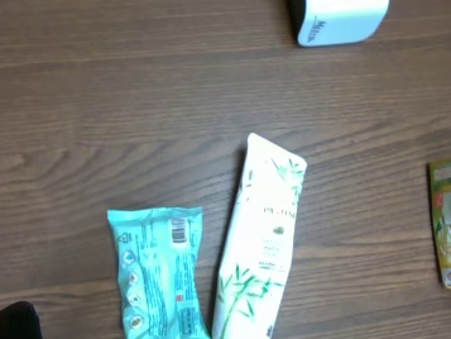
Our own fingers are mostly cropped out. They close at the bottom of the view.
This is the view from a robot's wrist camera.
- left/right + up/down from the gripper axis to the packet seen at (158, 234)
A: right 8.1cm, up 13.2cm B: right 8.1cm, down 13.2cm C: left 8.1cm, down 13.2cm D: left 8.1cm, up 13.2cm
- C
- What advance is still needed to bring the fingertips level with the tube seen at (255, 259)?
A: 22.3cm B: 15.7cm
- A
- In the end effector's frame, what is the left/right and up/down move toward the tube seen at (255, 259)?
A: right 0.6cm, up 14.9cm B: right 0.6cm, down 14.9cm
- B
